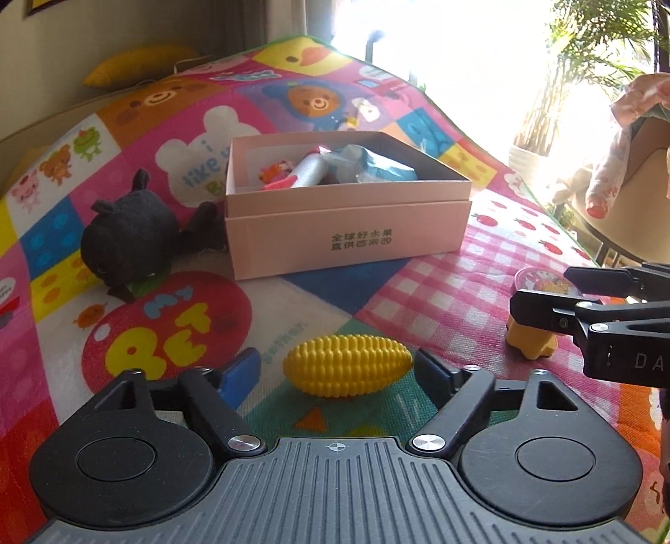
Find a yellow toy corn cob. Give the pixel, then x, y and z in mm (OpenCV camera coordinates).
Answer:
[347, 370], at (5, 40, 132)

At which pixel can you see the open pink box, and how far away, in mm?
[347,234], 232 mm

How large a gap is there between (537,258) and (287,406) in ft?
0.888

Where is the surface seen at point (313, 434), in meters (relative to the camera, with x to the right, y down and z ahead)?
(-0.011, 0.077, 0.140)

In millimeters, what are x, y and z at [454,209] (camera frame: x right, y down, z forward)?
(99, -57, 247)

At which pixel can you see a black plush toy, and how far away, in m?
[130, 243], 0.196 m

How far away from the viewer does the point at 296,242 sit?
223mm

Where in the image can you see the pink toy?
(540, 284)

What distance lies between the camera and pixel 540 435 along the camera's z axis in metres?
0.055

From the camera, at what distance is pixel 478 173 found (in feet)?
1.650

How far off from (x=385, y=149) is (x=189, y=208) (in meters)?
0.256

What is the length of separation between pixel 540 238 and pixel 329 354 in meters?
0.315

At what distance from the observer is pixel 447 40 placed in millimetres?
1789

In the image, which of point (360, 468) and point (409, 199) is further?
point (409, 199)

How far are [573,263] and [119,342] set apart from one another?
427 millimetres

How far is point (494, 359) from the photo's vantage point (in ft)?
0.579

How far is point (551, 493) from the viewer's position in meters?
0.037

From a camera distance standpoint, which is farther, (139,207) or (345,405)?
(139,207)

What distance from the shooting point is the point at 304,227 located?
0.218 meters

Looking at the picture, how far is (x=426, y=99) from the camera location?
21.73 inches

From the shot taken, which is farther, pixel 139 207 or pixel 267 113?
pixel 267 113
